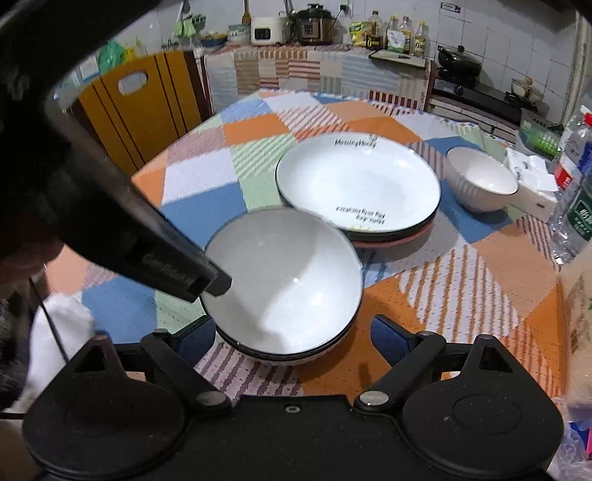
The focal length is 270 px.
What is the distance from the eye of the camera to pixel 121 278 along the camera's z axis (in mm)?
297

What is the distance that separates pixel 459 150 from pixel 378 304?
0.28 meters

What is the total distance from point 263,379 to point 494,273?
11.18 inches

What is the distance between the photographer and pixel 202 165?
44.5 centimetres

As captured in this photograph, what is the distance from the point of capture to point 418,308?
0.821ft

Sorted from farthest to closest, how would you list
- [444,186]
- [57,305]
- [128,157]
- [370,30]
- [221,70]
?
[221,70], [370,30], [128,157], [444,186], [57,305]

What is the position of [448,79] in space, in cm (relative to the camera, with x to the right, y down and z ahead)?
(81.3, -92.4, 103.8)

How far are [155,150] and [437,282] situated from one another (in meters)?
0.75

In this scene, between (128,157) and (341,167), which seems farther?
(128,157)

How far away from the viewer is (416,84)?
1032 mm

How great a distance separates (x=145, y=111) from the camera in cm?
59.6

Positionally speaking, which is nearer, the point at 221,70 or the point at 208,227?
the point at 208,227

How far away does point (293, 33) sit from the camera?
133.0 cm

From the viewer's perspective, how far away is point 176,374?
0.214ft

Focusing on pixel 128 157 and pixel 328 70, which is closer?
pixel 128 157

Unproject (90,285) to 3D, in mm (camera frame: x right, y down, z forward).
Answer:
(-265, 37, 292)

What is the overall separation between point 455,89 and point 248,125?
115.7 centimetres

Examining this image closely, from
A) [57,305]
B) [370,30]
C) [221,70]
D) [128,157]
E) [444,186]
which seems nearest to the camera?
[57,305]

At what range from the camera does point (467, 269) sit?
0.27m

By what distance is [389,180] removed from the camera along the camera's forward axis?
1.133ft

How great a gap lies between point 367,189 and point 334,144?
0.09 metres

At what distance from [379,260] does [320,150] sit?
7.18 inches

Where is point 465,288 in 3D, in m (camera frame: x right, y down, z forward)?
(0.191, 0.034, 0.259)
